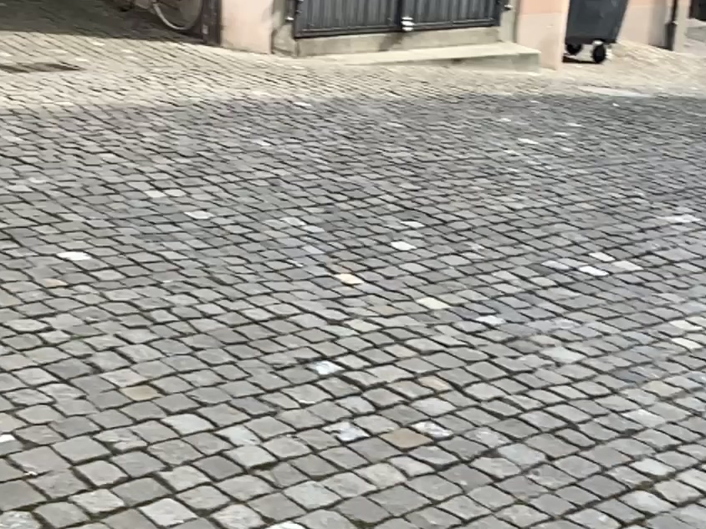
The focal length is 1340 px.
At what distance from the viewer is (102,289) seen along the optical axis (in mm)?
4262

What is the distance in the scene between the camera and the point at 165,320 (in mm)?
4039

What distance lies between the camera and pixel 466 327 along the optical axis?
4.32 meters

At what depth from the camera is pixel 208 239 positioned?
16.3 feet

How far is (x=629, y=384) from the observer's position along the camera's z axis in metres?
3.98

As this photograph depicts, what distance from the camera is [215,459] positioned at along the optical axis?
3.15 meters

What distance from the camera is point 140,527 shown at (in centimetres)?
279

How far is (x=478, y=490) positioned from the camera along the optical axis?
10.3 feet

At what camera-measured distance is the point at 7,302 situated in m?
4.05
